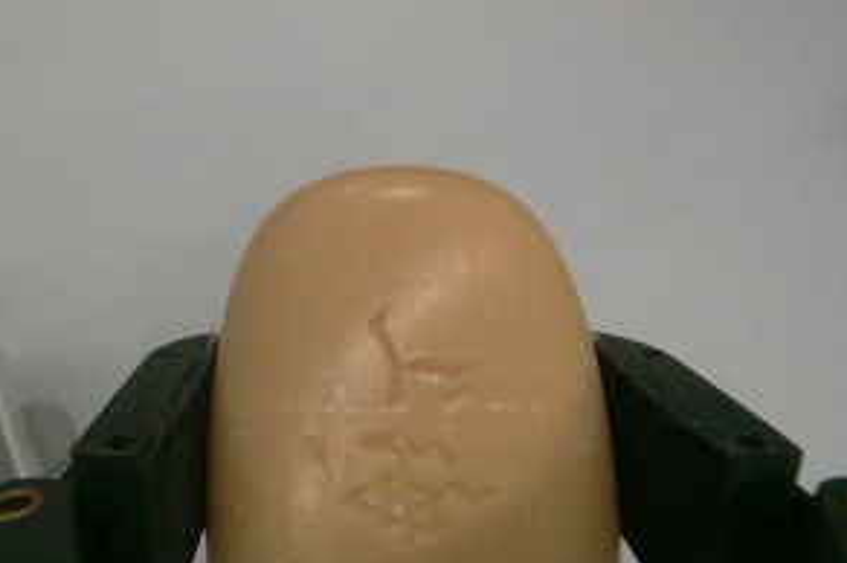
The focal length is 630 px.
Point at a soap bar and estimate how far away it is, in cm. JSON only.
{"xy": [413, 555], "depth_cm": 7.2}
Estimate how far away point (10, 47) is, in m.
0.293
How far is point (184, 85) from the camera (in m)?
0.287
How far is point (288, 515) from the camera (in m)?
0.075
